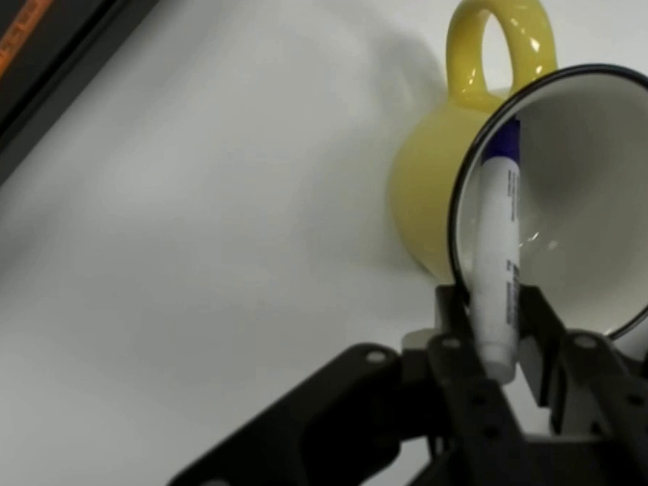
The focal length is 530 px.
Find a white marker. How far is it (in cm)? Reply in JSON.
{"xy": [494, 296], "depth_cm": 14.9}
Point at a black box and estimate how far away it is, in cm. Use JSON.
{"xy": [79, 34], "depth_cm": 17.8}
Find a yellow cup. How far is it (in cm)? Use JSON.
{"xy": [426, 162], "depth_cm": 22.9}
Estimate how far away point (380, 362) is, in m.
0.117
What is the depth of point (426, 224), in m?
0.229
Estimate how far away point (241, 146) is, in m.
0.228
